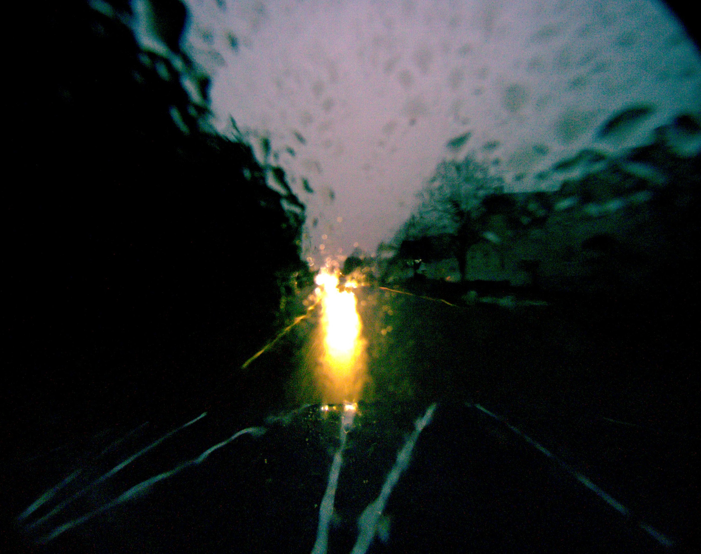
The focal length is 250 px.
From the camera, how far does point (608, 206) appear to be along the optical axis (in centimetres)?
1488

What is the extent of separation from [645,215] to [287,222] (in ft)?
60.3

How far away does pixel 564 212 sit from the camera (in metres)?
17.7

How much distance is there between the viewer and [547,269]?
756 inches

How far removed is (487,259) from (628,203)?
13.7m

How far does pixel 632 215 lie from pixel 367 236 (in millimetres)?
33727

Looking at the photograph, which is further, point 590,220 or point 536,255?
point 536,255

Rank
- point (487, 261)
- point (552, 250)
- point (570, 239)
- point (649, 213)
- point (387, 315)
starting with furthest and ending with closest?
point (487, 261) → point (552, 250) → point (570, 239) → point (649, 213) → point (387, 315)

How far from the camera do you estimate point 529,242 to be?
2432cm

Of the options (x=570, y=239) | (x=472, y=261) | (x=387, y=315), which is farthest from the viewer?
(x=472, y=261)

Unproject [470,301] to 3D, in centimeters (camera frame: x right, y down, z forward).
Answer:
(636, 115, 1314)

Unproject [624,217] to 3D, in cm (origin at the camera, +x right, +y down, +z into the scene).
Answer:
(1529, -350, 1380)

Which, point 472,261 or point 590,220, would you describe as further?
point 472,261

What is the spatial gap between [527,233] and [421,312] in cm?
2038

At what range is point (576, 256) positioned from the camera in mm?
16769

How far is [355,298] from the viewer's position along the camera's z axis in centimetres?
1804

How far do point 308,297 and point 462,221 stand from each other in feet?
46.1

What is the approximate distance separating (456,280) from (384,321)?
23.9 m

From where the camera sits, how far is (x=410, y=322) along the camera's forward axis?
866 centimetres

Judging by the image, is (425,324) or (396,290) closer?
(425,324)

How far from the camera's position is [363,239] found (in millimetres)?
44683

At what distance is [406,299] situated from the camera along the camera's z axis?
16.7 meters

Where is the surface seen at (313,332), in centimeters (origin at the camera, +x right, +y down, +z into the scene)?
(-120, 166, 778)
